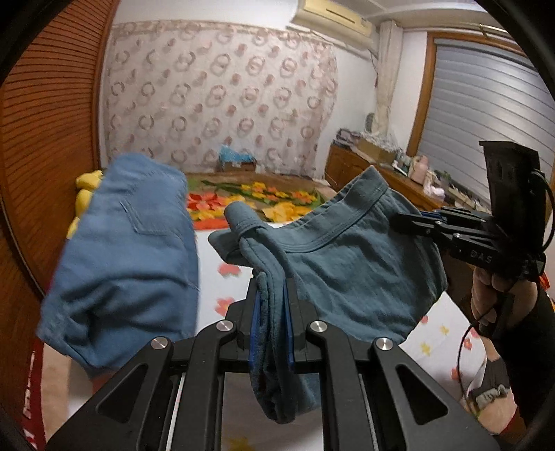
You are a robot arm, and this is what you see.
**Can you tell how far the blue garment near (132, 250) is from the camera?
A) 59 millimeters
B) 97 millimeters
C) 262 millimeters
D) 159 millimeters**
D

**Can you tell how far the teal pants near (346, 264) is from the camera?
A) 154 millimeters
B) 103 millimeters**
A

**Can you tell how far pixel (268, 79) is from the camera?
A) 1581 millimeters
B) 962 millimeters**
A

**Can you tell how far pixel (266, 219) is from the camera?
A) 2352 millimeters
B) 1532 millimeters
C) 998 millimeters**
C

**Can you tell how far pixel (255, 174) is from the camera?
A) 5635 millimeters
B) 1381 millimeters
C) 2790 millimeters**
B

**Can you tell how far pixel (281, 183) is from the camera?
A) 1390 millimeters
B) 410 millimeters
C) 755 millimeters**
A

